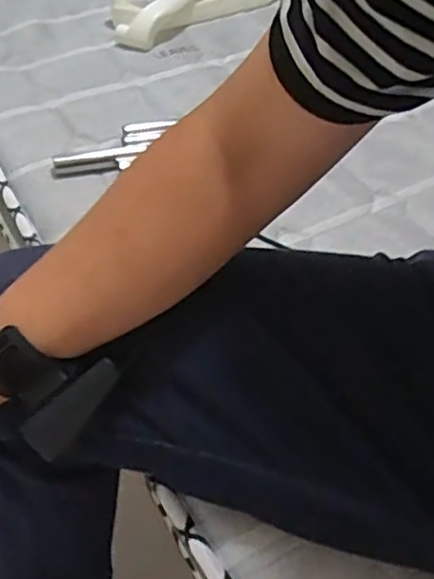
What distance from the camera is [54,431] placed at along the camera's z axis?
1.350ft

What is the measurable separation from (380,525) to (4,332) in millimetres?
249

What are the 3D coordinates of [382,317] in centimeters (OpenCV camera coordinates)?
(11.1, 1.8, 47.1)

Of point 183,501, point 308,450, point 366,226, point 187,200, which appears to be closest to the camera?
point 187,200

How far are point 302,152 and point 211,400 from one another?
0.560ft

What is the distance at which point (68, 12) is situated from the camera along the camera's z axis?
3.320 feet

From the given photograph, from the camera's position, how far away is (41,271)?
0.401 m

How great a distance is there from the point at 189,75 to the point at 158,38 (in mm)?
102

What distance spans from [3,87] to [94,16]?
9.70 inches

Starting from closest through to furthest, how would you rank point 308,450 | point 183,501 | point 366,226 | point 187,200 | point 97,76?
point 187,200
point 308,450
point 183,501
point 366,226
point 97,76

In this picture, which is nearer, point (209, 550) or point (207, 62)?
point (209, 550)

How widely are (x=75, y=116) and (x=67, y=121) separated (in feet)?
0.051

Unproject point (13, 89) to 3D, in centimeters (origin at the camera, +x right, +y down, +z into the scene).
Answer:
(-26.2, -25.7, 84.2)

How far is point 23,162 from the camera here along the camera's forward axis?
28.61 inches

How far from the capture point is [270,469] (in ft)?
1.416

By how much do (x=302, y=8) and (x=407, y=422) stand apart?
0.256 m

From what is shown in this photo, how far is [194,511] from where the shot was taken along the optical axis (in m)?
0.480

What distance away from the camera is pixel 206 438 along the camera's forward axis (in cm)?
43.7

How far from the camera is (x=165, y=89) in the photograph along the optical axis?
33.67 inches

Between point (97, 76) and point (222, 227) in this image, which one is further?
point (97, 76)

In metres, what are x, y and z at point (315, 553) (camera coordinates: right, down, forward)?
(0.063, 0.172, 0.460)

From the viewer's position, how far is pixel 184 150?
386mm
